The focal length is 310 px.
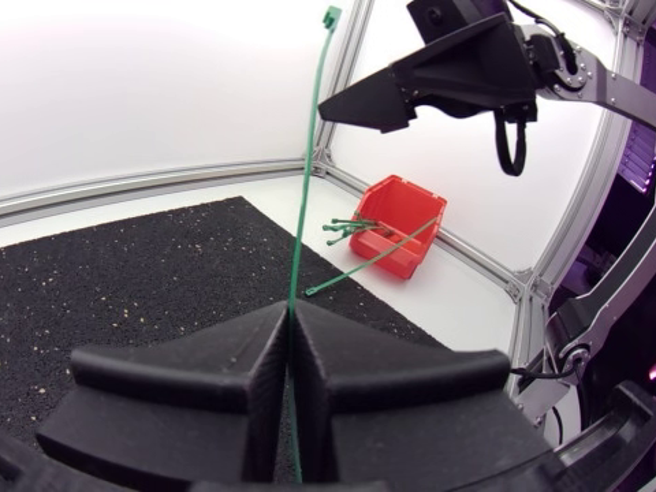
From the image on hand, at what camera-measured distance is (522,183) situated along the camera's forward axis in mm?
628

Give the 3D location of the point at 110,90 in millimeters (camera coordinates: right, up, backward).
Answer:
(-365, 262, -382)

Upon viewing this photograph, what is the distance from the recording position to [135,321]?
0.933ft

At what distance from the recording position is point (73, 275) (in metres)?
0.289

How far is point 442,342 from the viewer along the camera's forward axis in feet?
1.467

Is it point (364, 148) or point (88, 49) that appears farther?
point (364, 148)

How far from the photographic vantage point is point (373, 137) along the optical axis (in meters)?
0.828

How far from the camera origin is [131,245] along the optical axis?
1.242ft

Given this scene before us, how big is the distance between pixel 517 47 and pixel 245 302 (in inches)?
14.70

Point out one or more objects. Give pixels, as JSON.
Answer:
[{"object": "cable tie", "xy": [305, 192]}]

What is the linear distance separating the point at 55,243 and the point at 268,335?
439mm

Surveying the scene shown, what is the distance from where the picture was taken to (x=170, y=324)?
30.3 cm

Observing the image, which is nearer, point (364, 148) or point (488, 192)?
point (488, 192)

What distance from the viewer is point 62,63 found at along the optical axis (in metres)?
0.281

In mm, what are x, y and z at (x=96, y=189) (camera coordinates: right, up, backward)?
(-398, 93, -421)

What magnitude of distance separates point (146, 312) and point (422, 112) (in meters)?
0.749

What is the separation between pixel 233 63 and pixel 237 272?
447 millimetres

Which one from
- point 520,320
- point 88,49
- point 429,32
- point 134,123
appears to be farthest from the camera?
point 520,320
